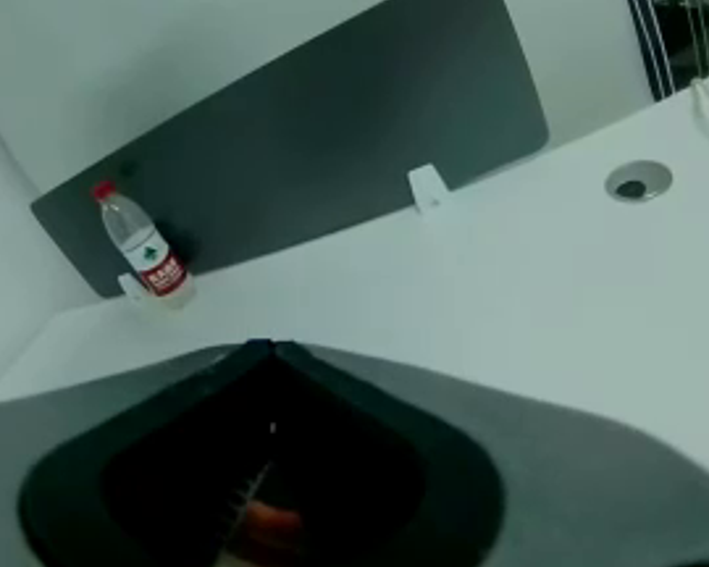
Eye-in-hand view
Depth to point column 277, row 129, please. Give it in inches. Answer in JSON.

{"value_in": 17.3}

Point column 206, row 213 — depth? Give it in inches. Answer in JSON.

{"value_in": 21.3}

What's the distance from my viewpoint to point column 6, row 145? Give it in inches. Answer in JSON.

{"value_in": 26.4}

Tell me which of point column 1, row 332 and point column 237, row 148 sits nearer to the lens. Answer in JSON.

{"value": "point column 237, row 148"}

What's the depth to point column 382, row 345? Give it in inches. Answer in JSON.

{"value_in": 15.1}

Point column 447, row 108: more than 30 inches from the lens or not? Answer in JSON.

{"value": false}

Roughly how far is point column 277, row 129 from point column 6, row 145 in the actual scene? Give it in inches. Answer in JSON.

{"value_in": 30.4}

